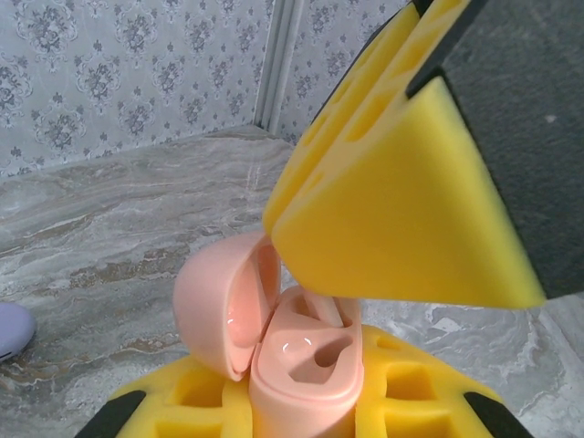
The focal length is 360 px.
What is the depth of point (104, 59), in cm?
49.1
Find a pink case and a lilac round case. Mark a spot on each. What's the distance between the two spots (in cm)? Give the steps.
Pink case: pixel (297, 338), depth ≈ 7.2 cm
Lilac round case: pixel (16, 321), depth ≈ 27.5 cm
Gap across the image ≈ 22.1 cm
Depth gap = 27.5 − 7.2 = 20.3 cm
Total distance = √(gap across the image² + depth gap²) = √(22.1² + 20.3²) = 30.0 cm
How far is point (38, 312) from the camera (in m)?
0.304
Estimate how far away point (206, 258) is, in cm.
6.6
